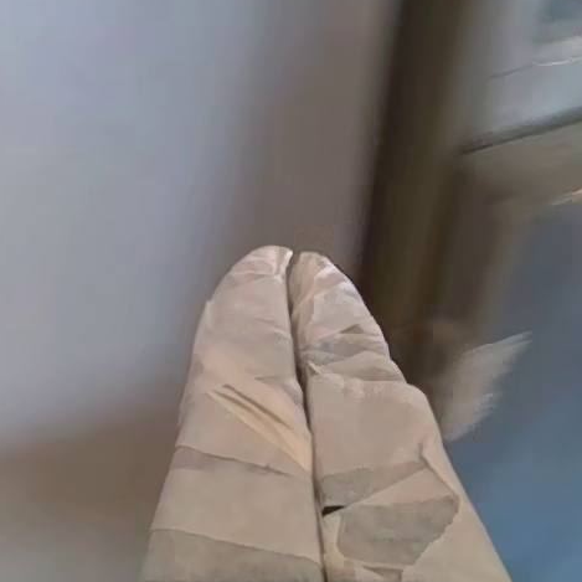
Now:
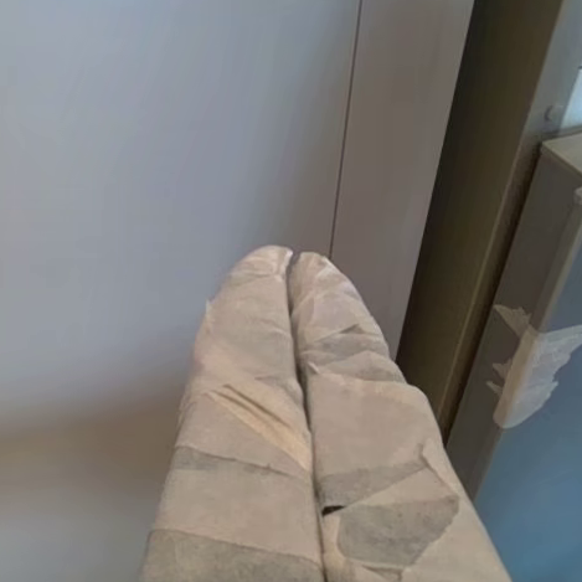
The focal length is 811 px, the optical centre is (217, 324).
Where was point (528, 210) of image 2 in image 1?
[461, 223]
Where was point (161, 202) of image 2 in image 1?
[95, 239]
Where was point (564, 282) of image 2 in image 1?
[501, 293]
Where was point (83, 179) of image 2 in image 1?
[12, 221]
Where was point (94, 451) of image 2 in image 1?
[44, 492]
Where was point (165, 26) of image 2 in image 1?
[86, 63]
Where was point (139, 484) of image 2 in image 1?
[92, 521]
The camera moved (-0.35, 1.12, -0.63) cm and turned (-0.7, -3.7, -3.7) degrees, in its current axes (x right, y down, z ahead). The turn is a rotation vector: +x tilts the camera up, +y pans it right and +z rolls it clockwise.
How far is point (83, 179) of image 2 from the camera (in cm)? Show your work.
In image 1: (12, 221)
Lens distortion: small
Without the rotation = (12, 221) rotated by (0.7, 3.7, 3.7) degrees = (74, 201)
Shift in y = 201 − 179 = 22 px
Pixels from centre = 201 − 324 = -123 px
Depth = (focal length × move down − pixels from centre × move ahead) ÷ shift = (811 × 1.12 − (-123) × (-0.63)) ÷ 22 = (908.32 − 77.49) ÷ 22 = 830.83 ÷ 22 = 37.8 cm
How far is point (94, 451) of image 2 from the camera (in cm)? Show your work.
In image 1: (44, 492)
Lens distortion: small
Without the rotation = (44, 492) rotated by (0.7, 3.7, 3.7) degrees = (88, 470)
Shift in y = 470 − 451 = 19 px
Pixels from centre = 470 − 324 = 146 px
Depth = (focal length × move down − pixels from centre × move ahead) ÷ shift = (811 × 1.12 − 146 × (-0.63)) ÷ 19 = (908.32 − (-91.98)) ÷ 19 = 1000.3 ÷ 19 = 52.6 cm
